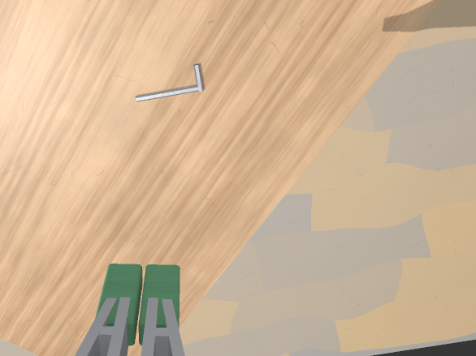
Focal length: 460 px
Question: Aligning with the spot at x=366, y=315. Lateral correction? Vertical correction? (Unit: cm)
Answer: Right 18.9 cm, down 22.7 cm

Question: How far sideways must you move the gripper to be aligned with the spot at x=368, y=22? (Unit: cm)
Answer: Right 14.5 cm

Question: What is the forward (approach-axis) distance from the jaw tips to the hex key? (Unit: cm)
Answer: 25.1 cm

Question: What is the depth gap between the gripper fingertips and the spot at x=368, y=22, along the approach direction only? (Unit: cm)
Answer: 25.4 cm

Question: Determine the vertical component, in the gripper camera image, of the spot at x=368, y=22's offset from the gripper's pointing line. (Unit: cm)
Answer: Up 3.9 cm

